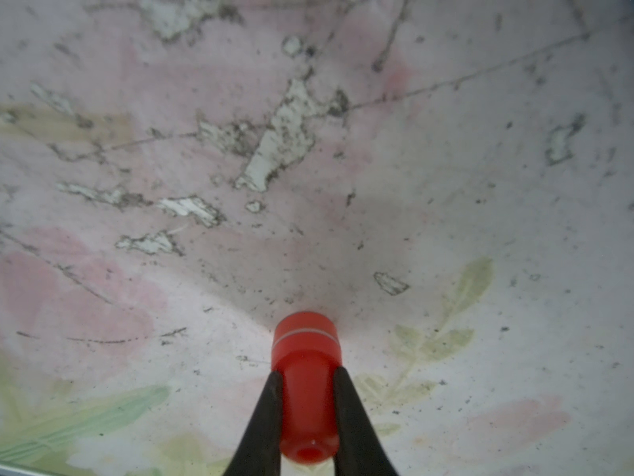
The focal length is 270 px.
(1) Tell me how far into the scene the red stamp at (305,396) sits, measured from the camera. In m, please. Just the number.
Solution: 0.078
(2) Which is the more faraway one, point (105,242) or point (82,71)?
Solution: point (105,242)
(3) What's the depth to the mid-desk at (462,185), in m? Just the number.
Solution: 0.083
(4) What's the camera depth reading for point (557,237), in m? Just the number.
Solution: 0.096
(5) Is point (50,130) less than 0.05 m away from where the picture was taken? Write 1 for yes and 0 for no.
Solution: 0
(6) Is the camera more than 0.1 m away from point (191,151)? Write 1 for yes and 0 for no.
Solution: 0
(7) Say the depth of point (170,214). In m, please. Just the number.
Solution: 0.080
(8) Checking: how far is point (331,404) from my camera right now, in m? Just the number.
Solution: 0.077
